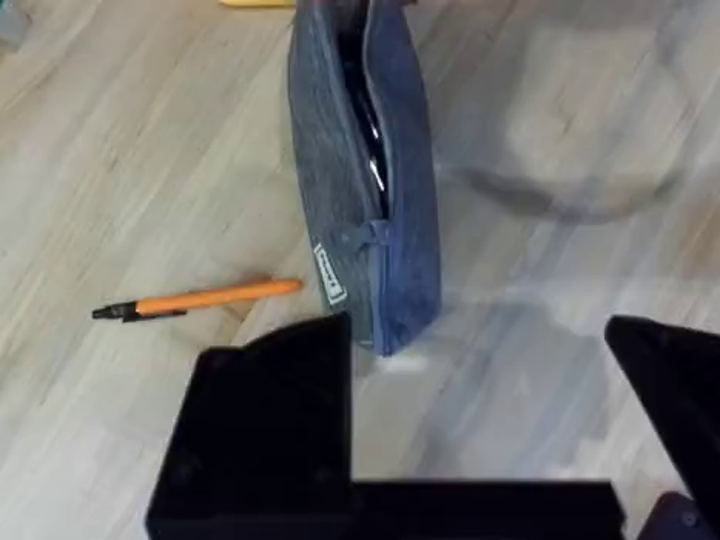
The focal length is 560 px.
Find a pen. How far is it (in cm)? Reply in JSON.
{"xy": [161, 307], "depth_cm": 38.4}
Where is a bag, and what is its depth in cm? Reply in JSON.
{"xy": [363, 147], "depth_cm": 30.3}
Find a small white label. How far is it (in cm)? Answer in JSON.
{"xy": [335, 290], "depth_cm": 34.0}
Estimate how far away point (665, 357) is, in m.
0.18
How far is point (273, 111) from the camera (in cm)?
40.6
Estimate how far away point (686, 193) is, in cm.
37.7
